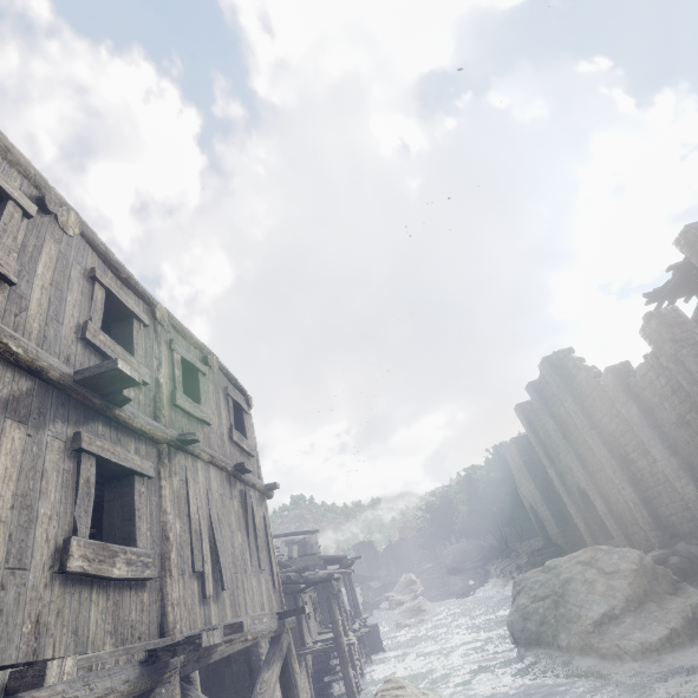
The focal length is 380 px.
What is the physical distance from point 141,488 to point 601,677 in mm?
15775

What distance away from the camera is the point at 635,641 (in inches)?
467

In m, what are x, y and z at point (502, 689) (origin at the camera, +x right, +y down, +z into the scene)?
(5.93, 13.17, 14.92)

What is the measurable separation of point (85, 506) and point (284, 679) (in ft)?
21.2

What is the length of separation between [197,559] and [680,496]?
23491 millimetres

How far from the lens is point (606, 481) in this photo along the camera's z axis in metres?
25.1

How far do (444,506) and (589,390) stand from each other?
5688cm

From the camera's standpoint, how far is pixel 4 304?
3864 millimetres

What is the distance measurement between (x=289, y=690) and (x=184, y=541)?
469 cm

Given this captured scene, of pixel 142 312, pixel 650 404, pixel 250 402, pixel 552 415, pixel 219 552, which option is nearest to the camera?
pixel 219 552

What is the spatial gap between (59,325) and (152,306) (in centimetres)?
268

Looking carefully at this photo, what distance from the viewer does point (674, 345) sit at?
52.1ft

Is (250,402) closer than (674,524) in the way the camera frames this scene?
Yes

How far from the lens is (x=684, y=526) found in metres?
19.5

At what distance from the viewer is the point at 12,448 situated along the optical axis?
11.2ft

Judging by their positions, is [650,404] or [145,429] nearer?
[145,429]

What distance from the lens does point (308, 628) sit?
66.3 ft

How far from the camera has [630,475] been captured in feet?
73.8

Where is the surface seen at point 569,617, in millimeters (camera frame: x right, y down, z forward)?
(8399, 10210, 14652)

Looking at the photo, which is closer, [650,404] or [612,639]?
[612,639]

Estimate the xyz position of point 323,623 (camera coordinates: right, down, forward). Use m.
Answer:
(-1.79, 18.57, 25.94)

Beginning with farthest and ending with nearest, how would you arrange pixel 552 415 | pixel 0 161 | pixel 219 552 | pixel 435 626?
pixel 435 626
pixel 552 415
pixel 219 552
pixel 0 161

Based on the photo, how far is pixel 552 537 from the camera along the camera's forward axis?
121ft
